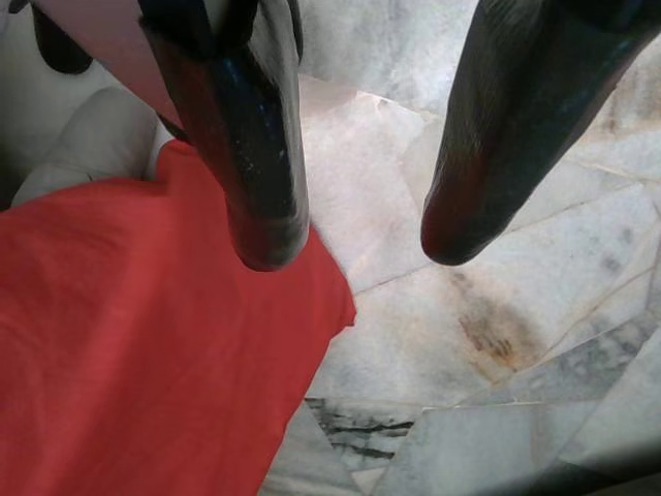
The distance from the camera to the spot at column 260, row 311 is 43.7cm.
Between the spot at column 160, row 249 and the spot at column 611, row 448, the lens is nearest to the spot at column 160, row 249.
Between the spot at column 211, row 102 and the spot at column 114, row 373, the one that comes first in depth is the spot at column 211, row 102.
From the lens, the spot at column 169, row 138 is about 56.7cm away.
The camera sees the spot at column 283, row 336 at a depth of 46.6cm.
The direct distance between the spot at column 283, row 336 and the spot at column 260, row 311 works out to 4.8cm.
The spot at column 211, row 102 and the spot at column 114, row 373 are 27.7cm apart.
